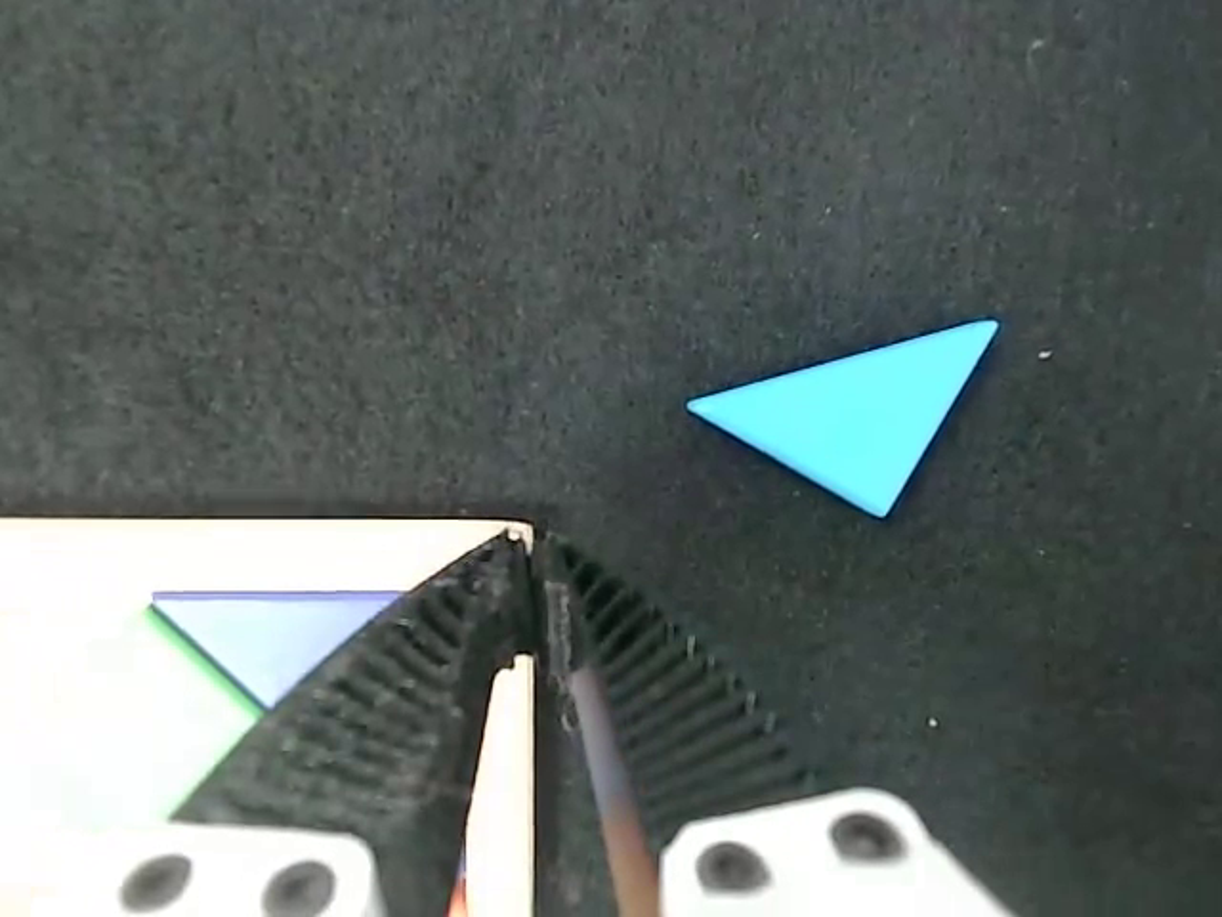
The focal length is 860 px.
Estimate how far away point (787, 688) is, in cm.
14.5
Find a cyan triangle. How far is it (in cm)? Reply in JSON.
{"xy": [860, 409], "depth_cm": 13.5}
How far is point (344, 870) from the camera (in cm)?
7.0
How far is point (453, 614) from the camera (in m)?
0.11
